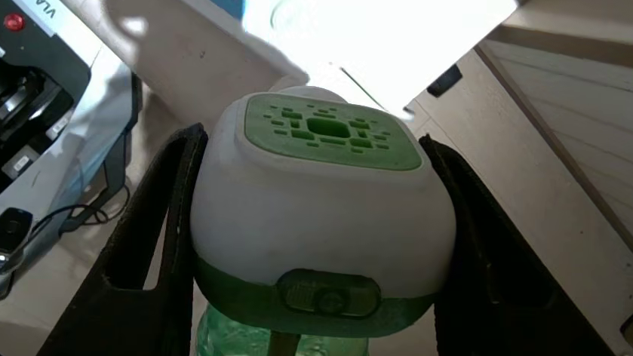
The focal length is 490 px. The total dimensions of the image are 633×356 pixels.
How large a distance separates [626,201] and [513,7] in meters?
1.066

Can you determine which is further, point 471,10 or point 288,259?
point 471,10

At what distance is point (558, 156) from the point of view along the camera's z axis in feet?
4.331

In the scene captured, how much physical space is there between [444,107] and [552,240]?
0.544m

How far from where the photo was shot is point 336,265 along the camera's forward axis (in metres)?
0.082

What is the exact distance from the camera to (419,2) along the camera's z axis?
0.308m

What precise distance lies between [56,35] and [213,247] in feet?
2.703

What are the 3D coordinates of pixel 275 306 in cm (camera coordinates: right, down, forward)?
(-0.7, 2.3, 8.6)

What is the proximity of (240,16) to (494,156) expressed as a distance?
3.786 ft

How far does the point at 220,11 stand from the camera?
10.51 inches

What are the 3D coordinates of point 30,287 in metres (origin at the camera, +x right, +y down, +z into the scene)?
(-0.696, 0.268, 1.123)

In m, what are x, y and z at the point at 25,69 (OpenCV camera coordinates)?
(-0.496, -0.184, 0.778)

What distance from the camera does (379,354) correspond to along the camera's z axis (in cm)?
144.6

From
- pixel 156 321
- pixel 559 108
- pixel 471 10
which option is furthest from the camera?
pixel 559 108

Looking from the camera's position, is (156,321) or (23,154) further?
(23,154)

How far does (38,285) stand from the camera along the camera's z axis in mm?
1125

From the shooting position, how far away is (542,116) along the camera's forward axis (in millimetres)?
1173

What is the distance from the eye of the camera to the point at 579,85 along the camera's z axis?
0.884 m

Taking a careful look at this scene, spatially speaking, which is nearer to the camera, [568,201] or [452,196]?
[452,196]

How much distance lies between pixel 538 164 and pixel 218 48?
4.072 feet

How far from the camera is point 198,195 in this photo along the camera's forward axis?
0.087m

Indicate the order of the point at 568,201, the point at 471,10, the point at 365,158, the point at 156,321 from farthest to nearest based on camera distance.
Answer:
the point at 568,201 → the point at 471,10 → the point at 365,158 → the point at 156,321

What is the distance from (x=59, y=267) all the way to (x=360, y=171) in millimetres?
1229
